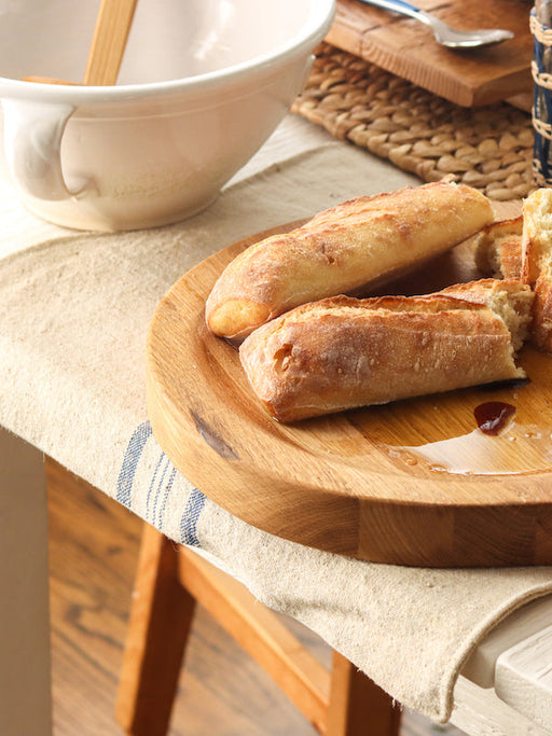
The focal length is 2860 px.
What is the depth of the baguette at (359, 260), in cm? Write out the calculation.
Opposite edges: (205, 309), (479, 191)
True size ~ 16.7 cm
Size in the image = sqrt((479 - 205)**2 + (309 - 191)**2) = 298 px
Depth = focal length * true size / size in the image = 2860 * 16.7 / 298 = 160.3 cm
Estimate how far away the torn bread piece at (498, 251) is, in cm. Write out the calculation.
Opposite edges: (498, 221), (498, 278)
True size ~ 3.3 cm
Size in the image = 278 - 221 = 57 px
Depth = focal length * true size / size in the image = 2860 * 3.3 / 57 = 165.6 cm
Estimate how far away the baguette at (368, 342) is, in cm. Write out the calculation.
Opposite edges: (244, 371), (530, 318)
True size ~ 15.6 cm
Size in the image = sqrt((530 - 244)**2 + (371 - 318)**2) = 291 px
Depth = focal length * true size / size in the image = 2860 * 15.6 / 291 = 153.3 cm
